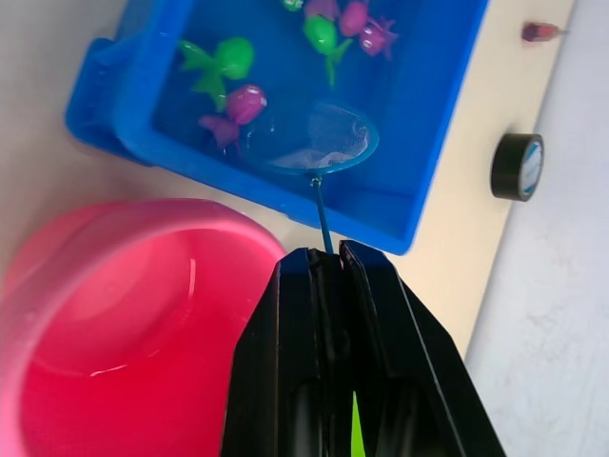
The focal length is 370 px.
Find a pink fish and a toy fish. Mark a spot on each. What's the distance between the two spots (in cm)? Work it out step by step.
Pink fish: at (245, 102), depth ≈ 18.3 cm
Toy fish: at (231, 62), depth ≈ 17.7 cm
Gap across the image ≈ 1.8 cm
Depth gap = 18.3 - 17.7 = 0.6 cm
Total distance = √(gap across the image² + depth gap²) = √(1.8² + 0.6²) = 1.9 cm
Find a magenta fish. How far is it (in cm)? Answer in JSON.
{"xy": [354, 18], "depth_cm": 22.7}
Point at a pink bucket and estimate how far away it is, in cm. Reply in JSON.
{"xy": [129, 299], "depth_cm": 17.6}
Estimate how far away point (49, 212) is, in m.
0.155
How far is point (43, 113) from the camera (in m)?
0.146
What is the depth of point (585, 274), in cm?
52.3
